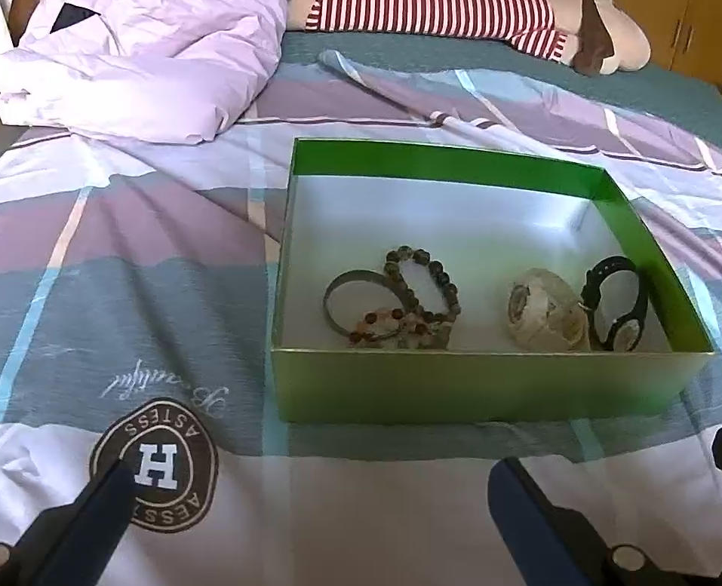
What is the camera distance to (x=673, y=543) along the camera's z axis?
21.5 centimetres

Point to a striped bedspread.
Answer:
(160,246)

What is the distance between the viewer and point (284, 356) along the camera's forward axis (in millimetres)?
212

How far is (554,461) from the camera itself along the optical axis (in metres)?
0.26

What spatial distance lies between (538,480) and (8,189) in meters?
0.60

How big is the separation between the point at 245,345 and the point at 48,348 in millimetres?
151

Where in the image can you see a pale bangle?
(545, 314)

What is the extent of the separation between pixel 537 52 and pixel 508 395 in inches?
35.32

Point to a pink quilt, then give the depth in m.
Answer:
(152,43), 0.476 m

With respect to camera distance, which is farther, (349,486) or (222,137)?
(222,137)

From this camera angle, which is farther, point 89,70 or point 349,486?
point 89,70

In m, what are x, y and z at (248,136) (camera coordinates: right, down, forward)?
(-0.124, -0.181, 0.500)

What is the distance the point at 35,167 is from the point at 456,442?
0.56 meters

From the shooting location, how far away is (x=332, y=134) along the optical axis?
51.2 cm

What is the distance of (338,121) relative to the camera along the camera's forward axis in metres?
0.54

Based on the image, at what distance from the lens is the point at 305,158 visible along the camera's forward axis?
1.176ft

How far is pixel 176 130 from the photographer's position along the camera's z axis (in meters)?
0.45

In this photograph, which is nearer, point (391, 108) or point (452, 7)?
point (391, 108)

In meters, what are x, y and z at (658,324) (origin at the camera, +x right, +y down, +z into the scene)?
(0.223, 0.018, 0.296)

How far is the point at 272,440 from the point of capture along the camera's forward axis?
0.25 meters
